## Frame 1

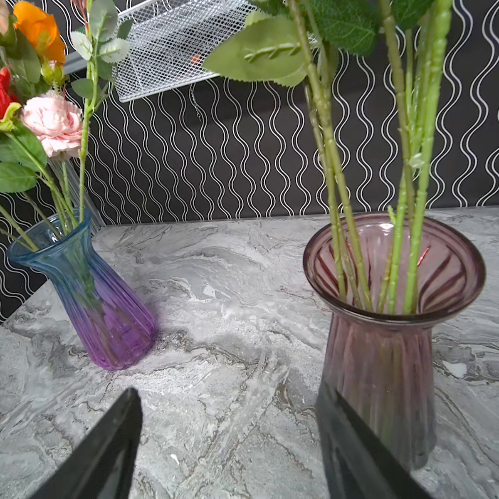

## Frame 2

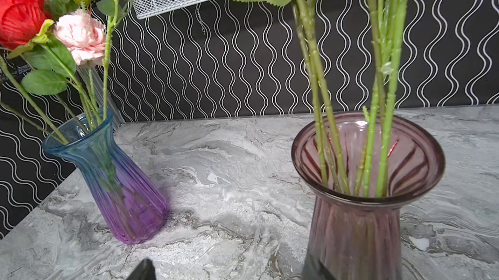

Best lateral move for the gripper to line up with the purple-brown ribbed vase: left.
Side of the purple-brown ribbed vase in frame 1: left.
